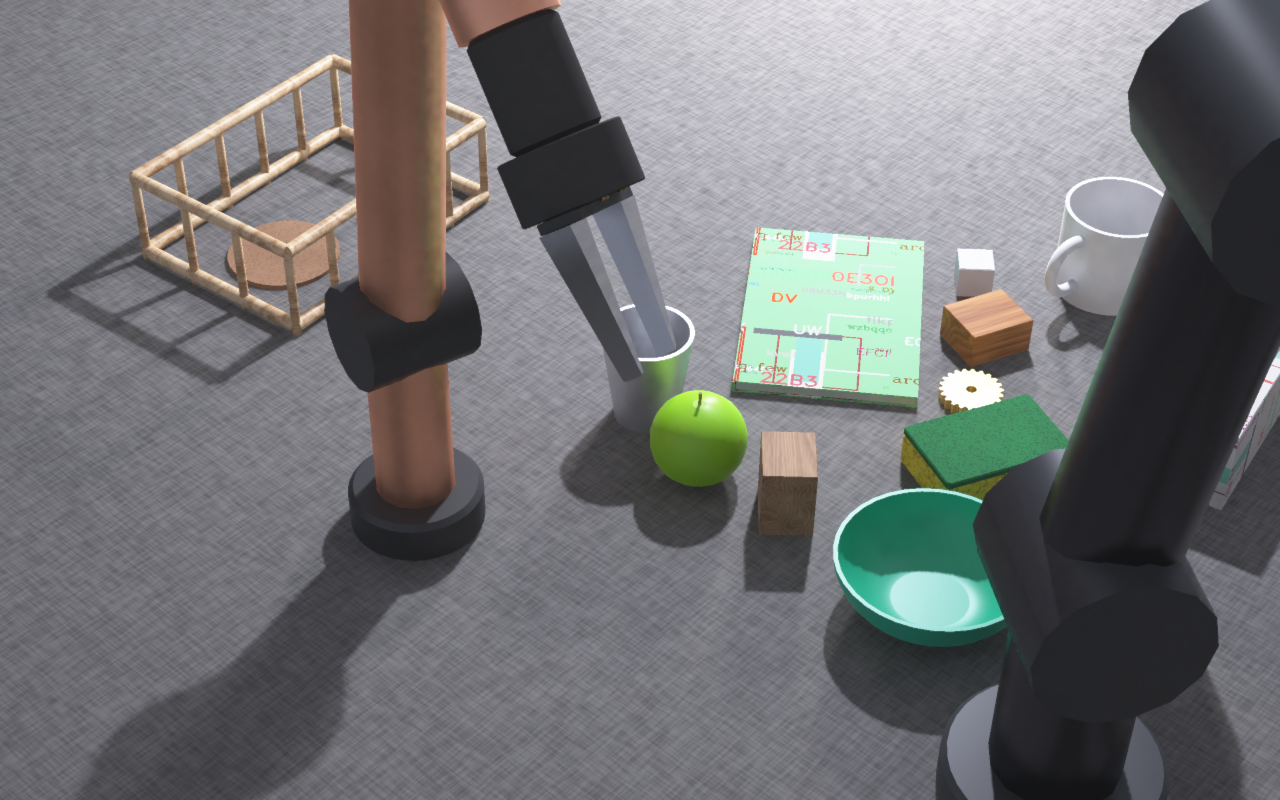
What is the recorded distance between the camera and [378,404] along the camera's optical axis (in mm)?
1395

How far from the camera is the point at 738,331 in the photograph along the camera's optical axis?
5.463ft

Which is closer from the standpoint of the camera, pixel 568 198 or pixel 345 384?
pixel 568 198

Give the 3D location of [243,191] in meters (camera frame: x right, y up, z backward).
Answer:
(-0.345, 0.182, -1.795)

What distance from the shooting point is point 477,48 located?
1038 millimetres

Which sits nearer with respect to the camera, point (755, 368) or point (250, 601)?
point (250, 601)

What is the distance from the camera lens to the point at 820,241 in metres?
1.745

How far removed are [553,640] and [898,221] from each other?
57.6 cm

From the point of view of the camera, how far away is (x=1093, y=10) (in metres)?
2.077

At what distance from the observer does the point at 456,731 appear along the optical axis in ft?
4.384

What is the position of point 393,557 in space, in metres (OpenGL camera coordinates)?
(-0.174, -0.111, -1.453)

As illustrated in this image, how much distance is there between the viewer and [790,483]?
144.9 centimetres

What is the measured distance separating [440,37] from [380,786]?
46.9cm

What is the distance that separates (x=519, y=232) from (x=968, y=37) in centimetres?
54.6

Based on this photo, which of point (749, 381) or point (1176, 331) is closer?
point (1176, 331)

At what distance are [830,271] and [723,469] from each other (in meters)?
0.289

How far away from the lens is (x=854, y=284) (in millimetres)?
1698
